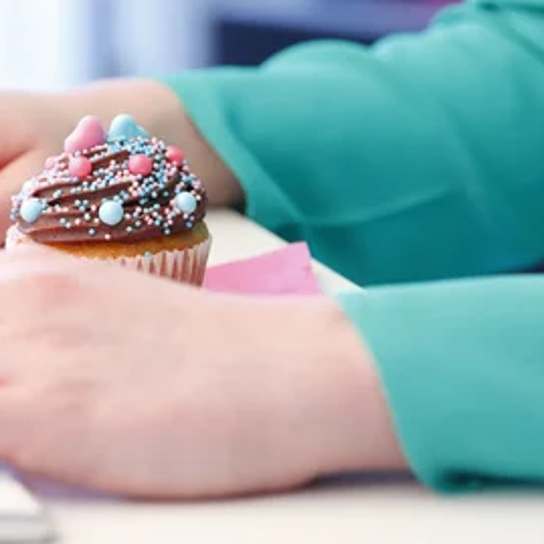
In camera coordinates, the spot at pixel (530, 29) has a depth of eighty-one centimetres.
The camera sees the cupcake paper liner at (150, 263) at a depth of sixty-three centimetres.
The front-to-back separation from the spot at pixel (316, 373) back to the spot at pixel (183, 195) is twelve centimetres.
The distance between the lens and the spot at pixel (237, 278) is sixty-five centimetres.
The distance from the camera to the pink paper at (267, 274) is sixty-five centimetres.
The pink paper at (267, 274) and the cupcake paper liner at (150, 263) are four centimetres apart.
